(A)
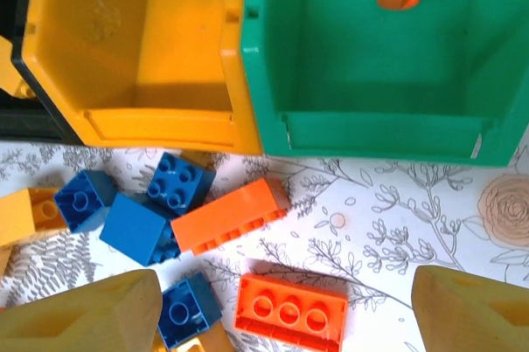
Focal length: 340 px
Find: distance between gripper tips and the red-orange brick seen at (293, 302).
0.112 metres
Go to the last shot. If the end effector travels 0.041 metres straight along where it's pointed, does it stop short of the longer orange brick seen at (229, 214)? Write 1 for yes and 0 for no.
1
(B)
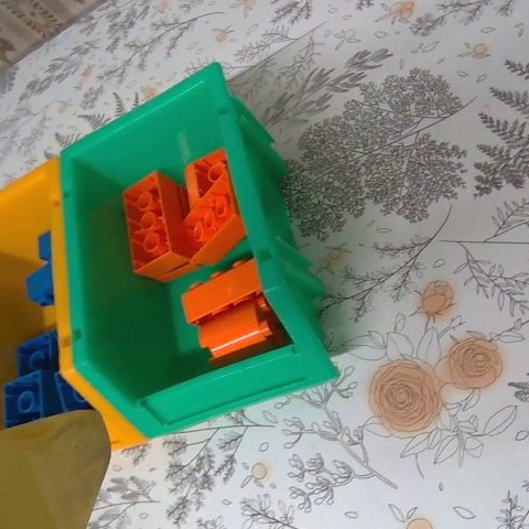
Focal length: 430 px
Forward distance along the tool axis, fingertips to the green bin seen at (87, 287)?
0.138 metres
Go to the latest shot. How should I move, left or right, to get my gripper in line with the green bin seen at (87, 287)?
Left
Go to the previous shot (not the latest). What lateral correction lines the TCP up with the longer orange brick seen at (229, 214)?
Left: 0.030 metres
